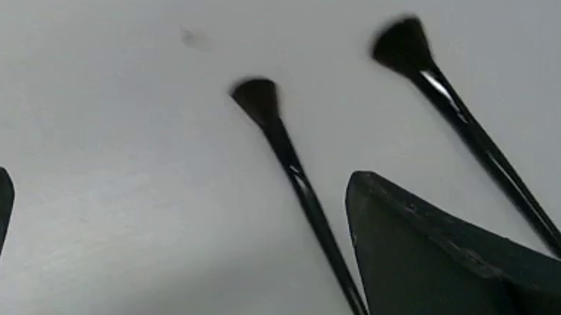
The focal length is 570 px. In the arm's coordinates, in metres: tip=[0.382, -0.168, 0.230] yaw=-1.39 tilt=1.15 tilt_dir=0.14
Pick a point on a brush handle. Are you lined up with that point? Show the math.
Brush handle: pixel (431, 80)
Where the gripper would land if lowered vertically: (162, 233)
Error right in the picture ≈ 0.177 m
Error up in the picture ≈ 0.100 m
Picture right, in the arm's axes = (cos(yaw), sin(yaw)) = (cos(-1.39), sin(-1.39)) = (0.180, -0.984)
Picture up, in the arm's axes = (-sin(yaw), cos(yaw)) = (0.984, 0.180)
Move = error right × picture right + error up × picture up = 0.177 × (0.180, -0.984) + 0.100 × (0.984, 0.180) = (0.130, -0.156) m
New position = tip + move = (0.382, -0.168) + (0.130, -0.156) = (0.512, -0.324) m
Length of the move = √(0.130² + (-0.156)²) = 0.203 m
Lined up (within 0.02 m)? 0.203 ≥ 0.02, so no
